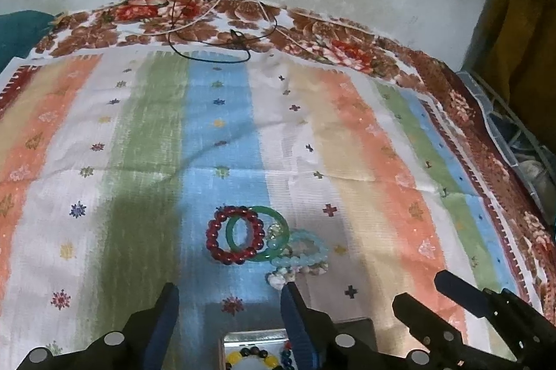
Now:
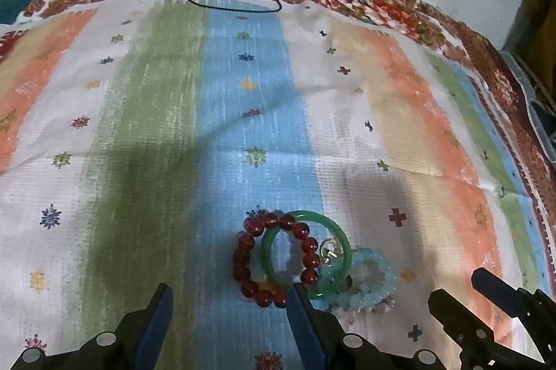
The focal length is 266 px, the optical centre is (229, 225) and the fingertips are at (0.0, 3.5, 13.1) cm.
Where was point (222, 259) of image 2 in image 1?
[199, 236]
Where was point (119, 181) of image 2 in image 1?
[129, 187]
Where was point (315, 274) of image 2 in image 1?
[264, 245]
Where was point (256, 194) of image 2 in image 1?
[222, 196]
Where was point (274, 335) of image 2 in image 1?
[236, 285]
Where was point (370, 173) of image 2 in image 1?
[307, 180]
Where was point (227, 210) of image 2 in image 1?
[202, 206]
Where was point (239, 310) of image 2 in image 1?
[210, 269]
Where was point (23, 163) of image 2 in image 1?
[53, 173]
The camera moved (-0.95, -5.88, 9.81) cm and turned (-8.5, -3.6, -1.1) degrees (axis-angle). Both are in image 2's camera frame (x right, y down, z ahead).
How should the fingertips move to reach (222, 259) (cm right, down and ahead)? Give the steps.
In image 1: (199, 236)
Lens distortion: small
With the camera's turn undone = (199, 236) rotated by (8.5, 3.6, 1.1) degrees = (216, 196)
Disparity in y = 196 - 259 = -63 px
Pixels from centre = 196 - 225 = -29 px
Depth = (focal length * move down - pixels from centre * move ahead) / disparity = (266 * (-5.88) - (-29) * 9.81) / (-63) = (-1564.08 - (-284.49)) / (-63) = -1279.59 / (-63) = 20.3 cm
Right of the camera = (x - centre x) * depth / focal length = (222 - 229) * 20.3 / 266 = -0.5 cm
Down from the camera = (y - centre y) * depth / focal length = (259 - 225) * 20.3 / 266 = 2.6 cm
From the fingertips = (right, down, depth) - fingertips = (-0.5, 2.6, 20.3) - (0.0, 3.5, 13.1) = (-0.5, -0.9, 7.2) cm
Between the fingers? no
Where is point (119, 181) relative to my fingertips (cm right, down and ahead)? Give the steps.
In image 1: (129, 187)
Lens distortion: small
With the camera's turn undone = (129, 187) rotated by (8.5, 3.6, 1.1) degrees = (146, 145)
Disparity in y = 145 - 181 = -36 px
Pixels from centre = 145 - 225 = -80 px
Depth = (focal length * move down - pixels from centre * move ahead) / disparity = (266 * (-5.88) - (-80) * 9.81) / (-36) = (-1564.08 - (-784.8)) / (-36) = -779.28 / (-36) = 21.6 cm
Right of the camera ~ -9.5 cm
Down from the camera ~ -3.8 cm
From the fingertips = (right, down, depth) - fingertips = (-9.5, -3.8, 21.6) - (0.0, 3.5, 13.1) = (-9.5, -7.3, 8.5) cm
Between the fingers? no
